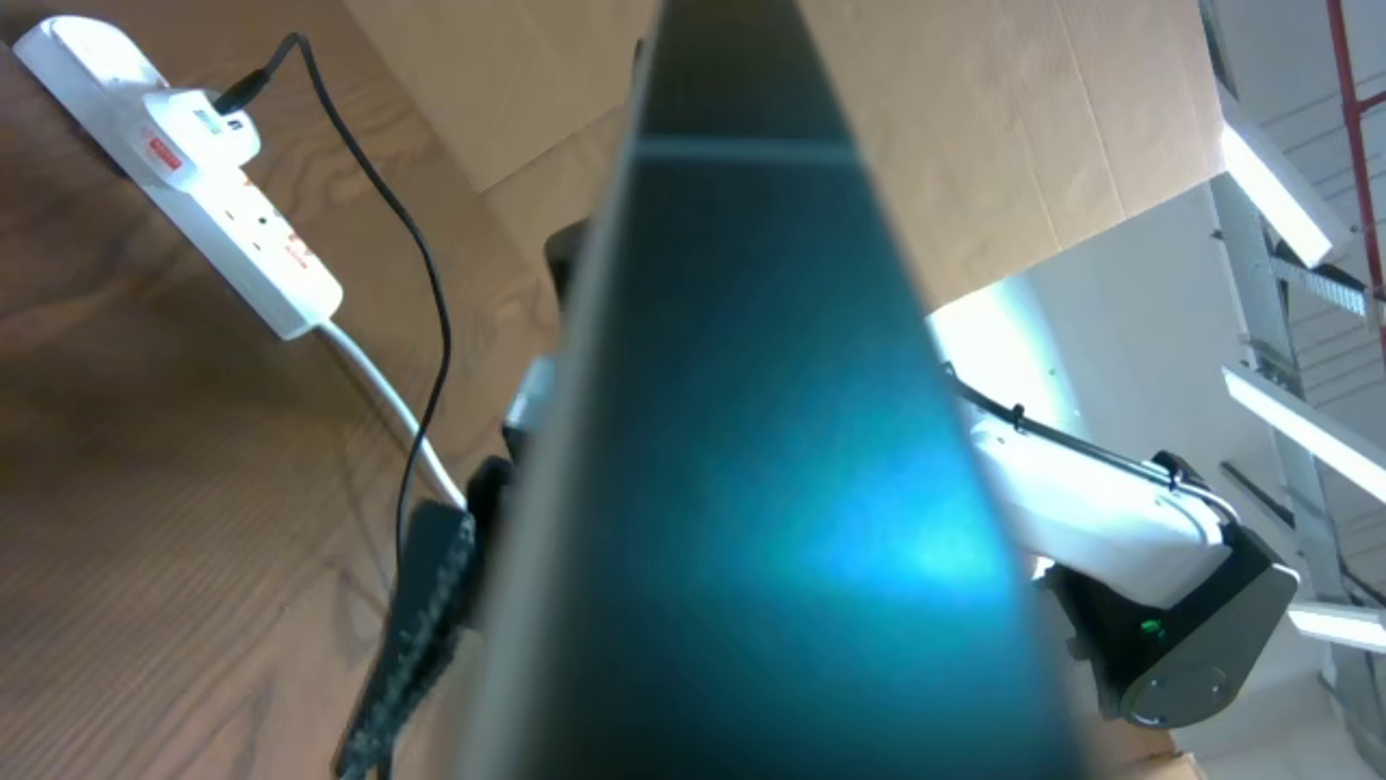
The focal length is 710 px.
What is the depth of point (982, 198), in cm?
82.5
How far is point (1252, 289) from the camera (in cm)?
336.1
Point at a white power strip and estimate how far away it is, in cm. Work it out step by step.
Pixel: (180, 148)
Opposite edges: (152, 200), (243, 114)
Size in the image = √((243 − 152)² + (200 − 114)²) = 125 px
Physical size ≈ 7.4 cm
Depth = focal length × physical size ÷ size in the image = 710 × 7.4 ÷ 125 = 42.0 cm
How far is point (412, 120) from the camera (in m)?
0.785
